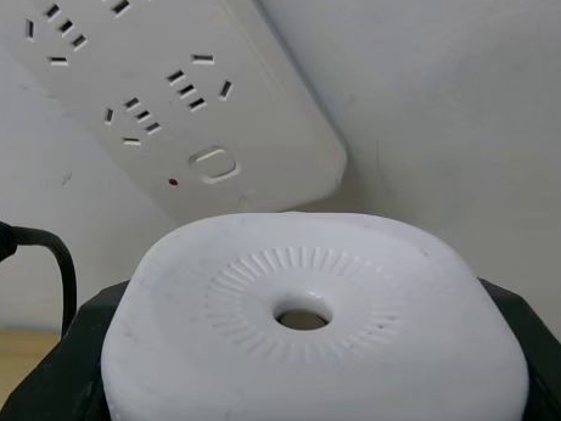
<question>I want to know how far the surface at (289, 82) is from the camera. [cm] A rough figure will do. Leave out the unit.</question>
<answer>17</answer>
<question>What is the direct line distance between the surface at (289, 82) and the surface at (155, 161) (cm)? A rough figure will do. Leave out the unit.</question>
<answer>7</answer>
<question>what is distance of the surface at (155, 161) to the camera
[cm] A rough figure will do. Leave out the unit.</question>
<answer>20</answer>
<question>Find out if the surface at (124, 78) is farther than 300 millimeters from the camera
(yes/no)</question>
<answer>no</answer>
